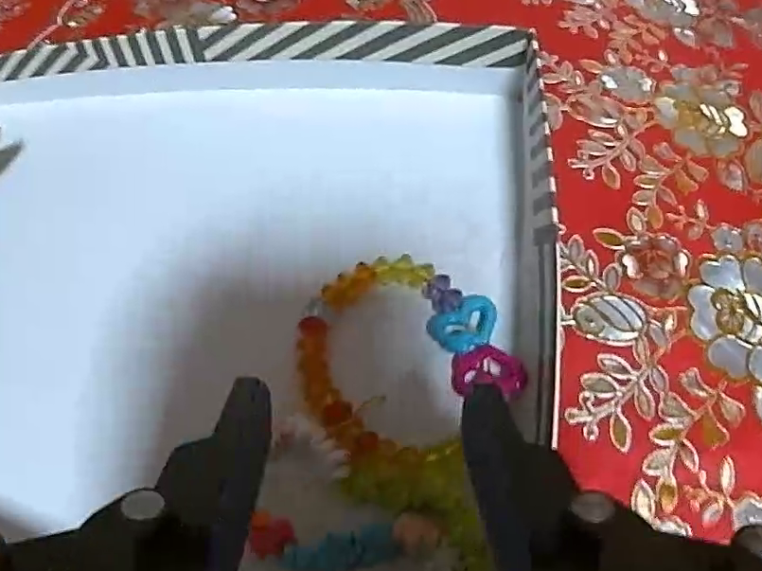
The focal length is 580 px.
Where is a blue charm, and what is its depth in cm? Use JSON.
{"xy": [468, 327], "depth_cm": 17.7}
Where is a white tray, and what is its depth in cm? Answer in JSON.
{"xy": [173, 190], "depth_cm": 23.2}
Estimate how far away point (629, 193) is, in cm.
20.8
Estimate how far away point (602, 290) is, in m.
0.186
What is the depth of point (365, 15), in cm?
29.7
